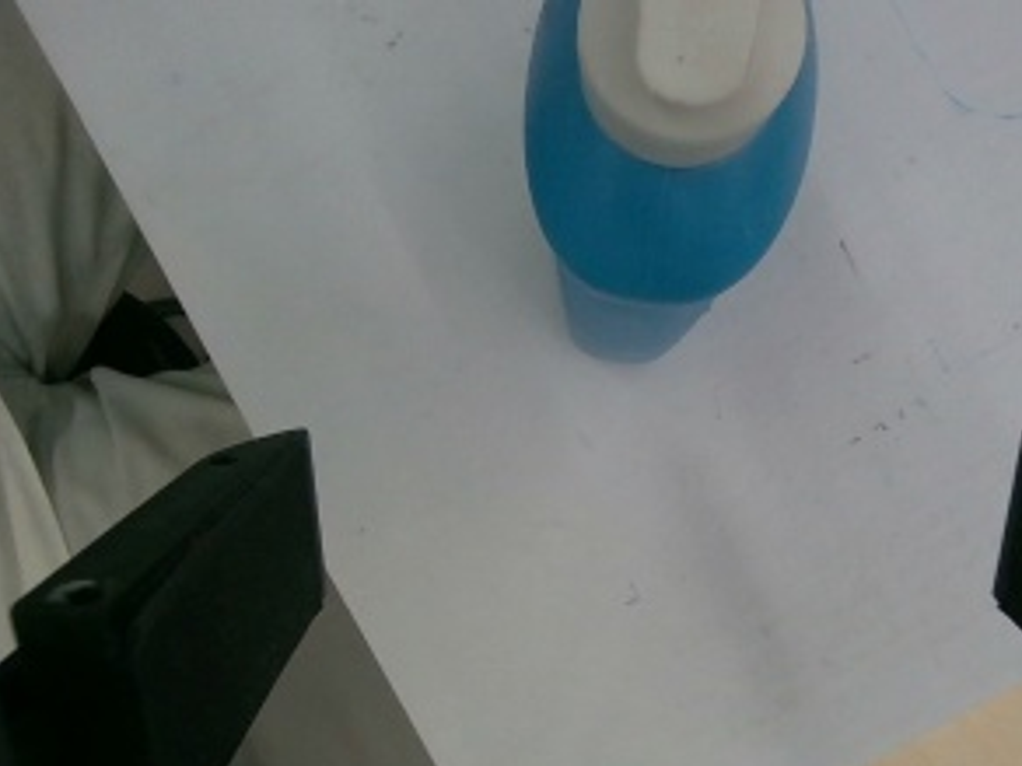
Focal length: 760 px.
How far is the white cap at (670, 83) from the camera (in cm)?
10.9
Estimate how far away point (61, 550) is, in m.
0.41
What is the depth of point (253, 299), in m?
0.30
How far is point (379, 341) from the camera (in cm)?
29.7
